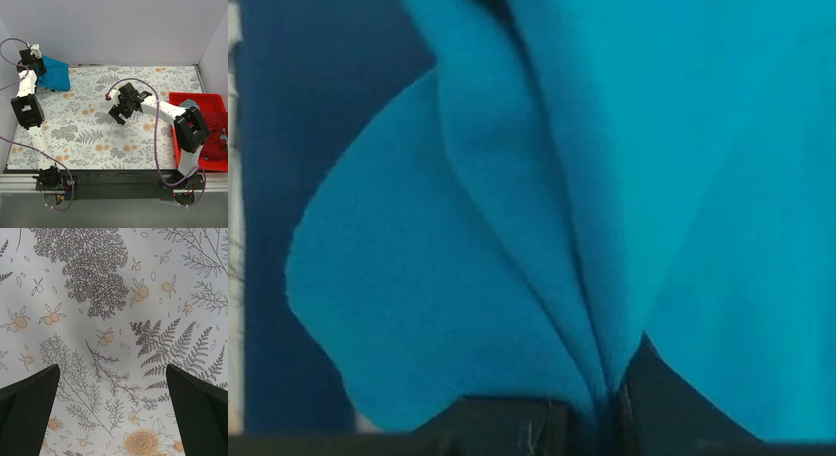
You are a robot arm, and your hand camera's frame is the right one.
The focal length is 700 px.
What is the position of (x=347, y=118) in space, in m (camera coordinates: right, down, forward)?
(-0.066, -0.040, 0.258)

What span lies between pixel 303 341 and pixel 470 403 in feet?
0.56

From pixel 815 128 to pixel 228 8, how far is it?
0.794 feet

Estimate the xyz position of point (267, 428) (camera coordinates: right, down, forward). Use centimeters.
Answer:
(-8.7, 6.7, 23.9)

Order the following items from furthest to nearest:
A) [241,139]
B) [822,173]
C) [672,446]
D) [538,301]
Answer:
[241,139] > [822,173] > [538,301] > [672,446]

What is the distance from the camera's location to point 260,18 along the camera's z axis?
0.843ft

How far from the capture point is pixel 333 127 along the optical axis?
25.7 centimetres

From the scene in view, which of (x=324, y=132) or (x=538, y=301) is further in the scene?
(x=324, y=132)

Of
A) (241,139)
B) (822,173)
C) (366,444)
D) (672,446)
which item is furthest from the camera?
(241,139)

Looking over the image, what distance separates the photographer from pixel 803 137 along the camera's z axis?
22.0 cm

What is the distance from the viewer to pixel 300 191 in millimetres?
252

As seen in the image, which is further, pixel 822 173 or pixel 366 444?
pixel 822 173

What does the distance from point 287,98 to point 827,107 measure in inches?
7.41

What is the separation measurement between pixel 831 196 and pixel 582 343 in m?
0.16

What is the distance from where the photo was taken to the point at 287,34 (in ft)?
0.85

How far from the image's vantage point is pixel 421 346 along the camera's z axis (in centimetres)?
10.2

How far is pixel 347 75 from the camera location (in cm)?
25.9

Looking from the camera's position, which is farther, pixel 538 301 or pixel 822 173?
pixel 822 173

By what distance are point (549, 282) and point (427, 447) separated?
6.0 cm

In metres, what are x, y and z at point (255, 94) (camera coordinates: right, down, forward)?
(-0.097, -0.047, 0.254)

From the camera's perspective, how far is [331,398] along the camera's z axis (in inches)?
9.59

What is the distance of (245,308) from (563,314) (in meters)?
0.18

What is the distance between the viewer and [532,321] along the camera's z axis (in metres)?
0.10
